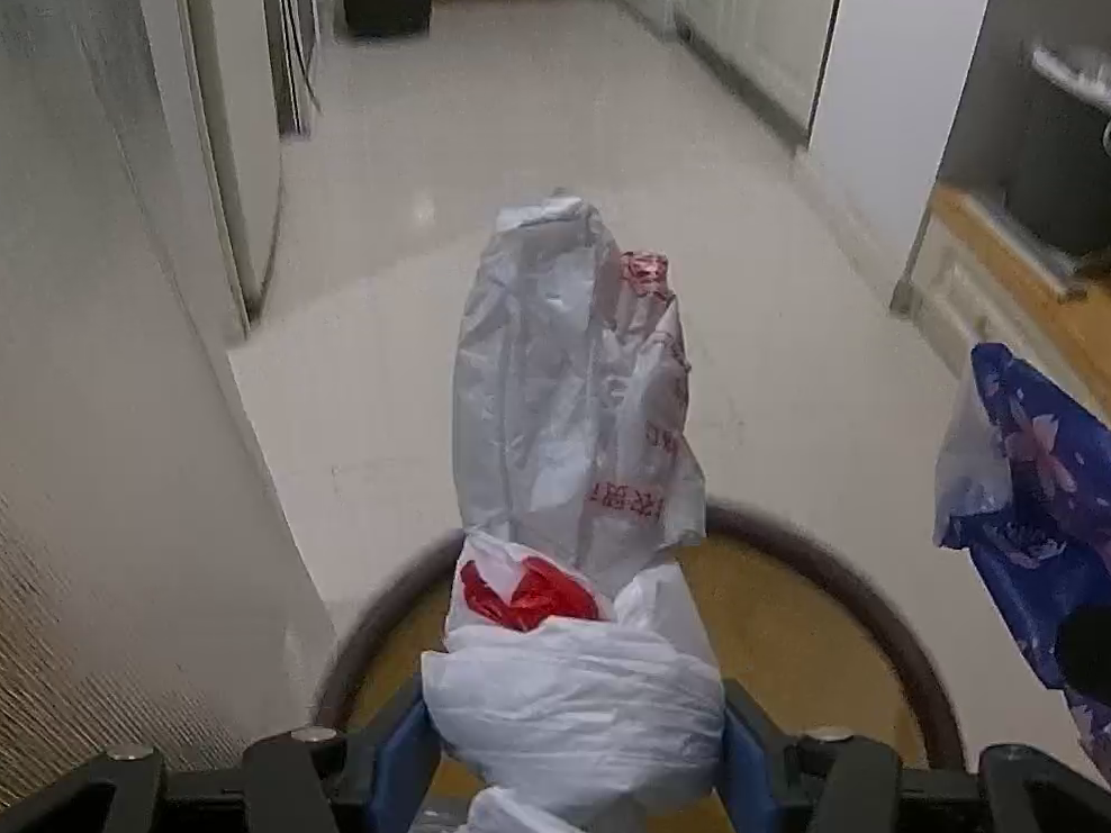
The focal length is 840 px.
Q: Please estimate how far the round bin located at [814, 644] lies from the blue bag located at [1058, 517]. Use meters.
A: 0.198
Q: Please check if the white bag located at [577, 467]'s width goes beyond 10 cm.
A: No
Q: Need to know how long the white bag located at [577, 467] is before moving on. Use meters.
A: 0.070
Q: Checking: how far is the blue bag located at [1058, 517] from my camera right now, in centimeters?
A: 18.2
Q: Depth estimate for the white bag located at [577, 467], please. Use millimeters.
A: 144
